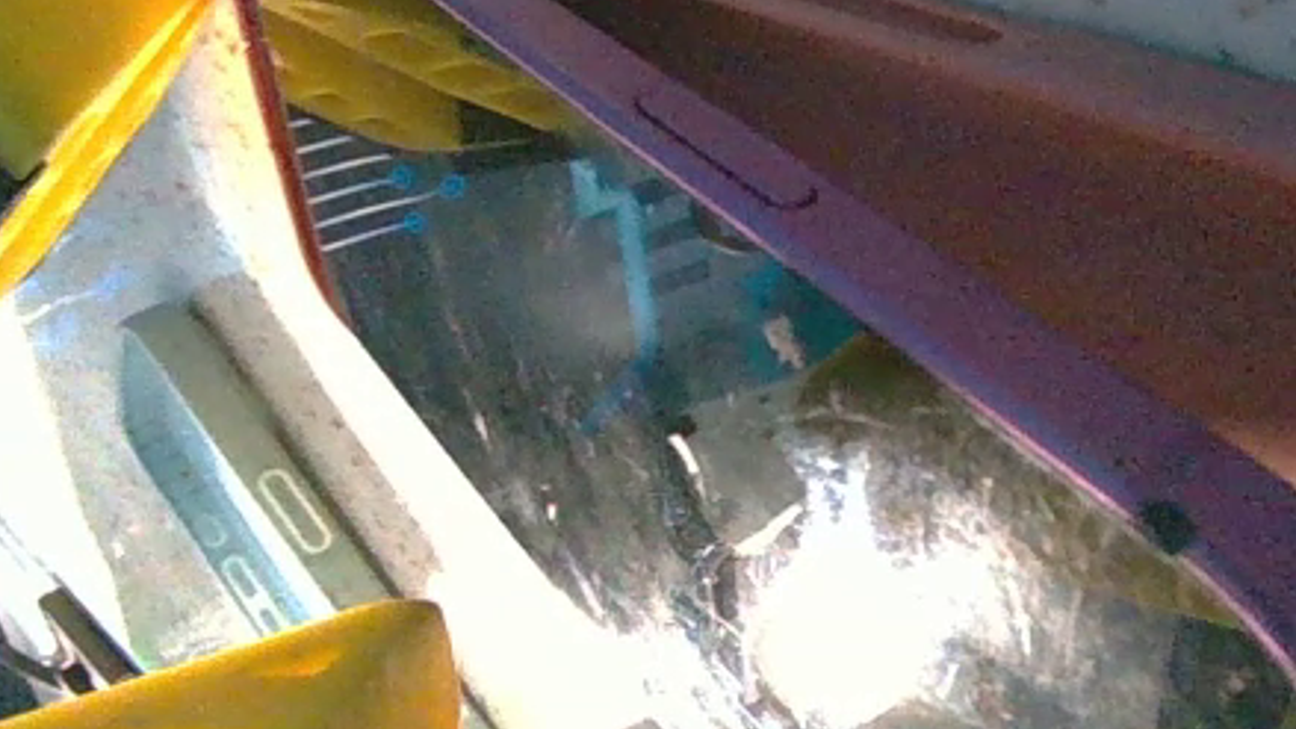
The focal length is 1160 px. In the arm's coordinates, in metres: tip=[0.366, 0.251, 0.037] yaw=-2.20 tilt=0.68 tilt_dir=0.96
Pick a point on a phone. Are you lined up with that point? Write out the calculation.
Phone: pixel (813, 574)
Spot straight below the gripper: (803, 659)
Gap right in the image: about 0.002 m
Gap up in the image: about 0.011 m
Image right, in the arm's axes = (cos(yaw), sin(yaw)) = (cos(-2.20), sin(-2.20)) = (-0.589, -0.808)
Image up, in the arm's axes = (-sin(yaw), cos(yaw)) = (0.808, -0.589)
Move = gap right * image right + gap up * image up = 0.002 * (-0.589, -0.808) + 0.011 * (0.808, -0.589) = (0.008, -0.008) m
Target = tip + move = (0.366, 0.251) + (0.008, -0.008) = (0.374, 0.243) m
Length of the move = sqrt(0.008^2 + (-0.008)^2) = 0.011 m
Lined up (within 0.02 m)? 0.011 < 0.02, so yes
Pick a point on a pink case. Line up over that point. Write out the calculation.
Pink case: pixel (1167, 281)
Spot straight below the gripper: (803, 659)
Gap right in the image: about 0.017 m
Gap up in the image: about 0.031 m
Image right, in the arm's axes = (cos(yaw), sin(yaw)) = (cos(-2.20), sin(-2.20)) = (-0.589, -0.808)
Image up, in the arm's axes = (-sin(yaw), cos(yaw)) = (0.808, -0.589)
Move = gap right * image right + gap up * image up = 0.017 * (-0.589, -0.808) + 0.031 * (0.808, -0.589) = (0.015, -0.032) m
Target = tip + move = (0.366, 0.251) + (0.015, -0.032) = (0.381, 0.219) m
Length of the move = sqrt(0.015^2 + (-0.032)^2) = 0.035 m
Lined up before the move (within 0.02 m)? 0.035 >= 0.02, so no
